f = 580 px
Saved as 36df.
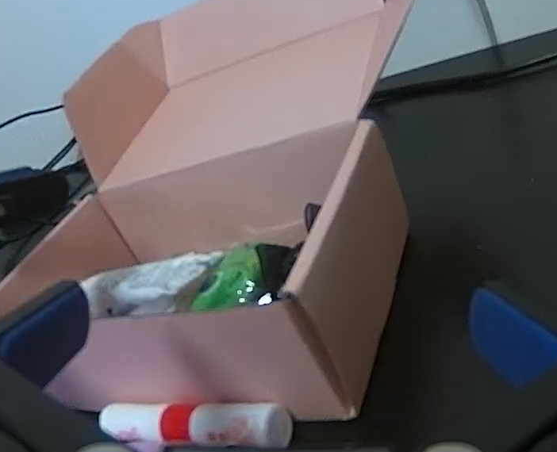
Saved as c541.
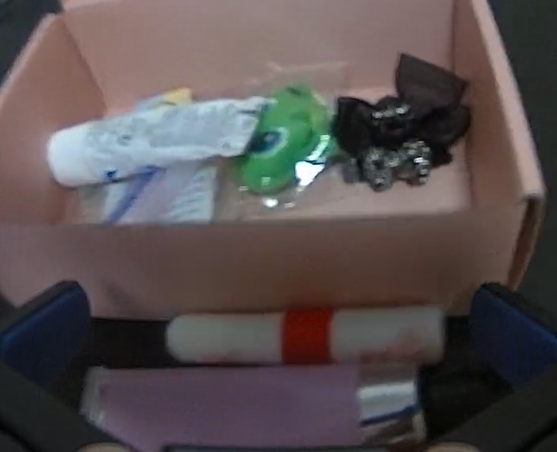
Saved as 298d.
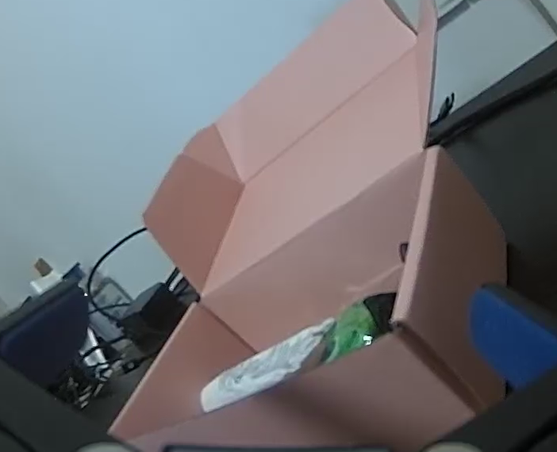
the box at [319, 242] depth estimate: 29.2 centimetres
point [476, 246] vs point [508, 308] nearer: Point [508, 308]
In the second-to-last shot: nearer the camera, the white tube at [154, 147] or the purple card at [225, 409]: The purple card
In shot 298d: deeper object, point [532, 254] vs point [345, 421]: Point [532, 254]
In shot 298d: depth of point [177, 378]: 31.1 centimetres
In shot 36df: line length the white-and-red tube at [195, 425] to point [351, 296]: 7.1 centimetres
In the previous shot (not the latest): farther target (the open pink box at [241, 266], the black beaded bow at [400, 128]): The black beaded bow
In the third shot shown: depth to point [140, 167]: 69.0 centimetres
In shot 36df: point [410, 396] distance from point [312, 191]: 12.7 centimetres
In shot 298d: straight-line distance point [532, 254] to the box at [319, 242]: 10.5 centimetres
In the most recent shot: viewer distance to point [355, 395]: 17.4 centimetres
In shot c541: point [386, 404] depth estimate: 14.5 centimetres
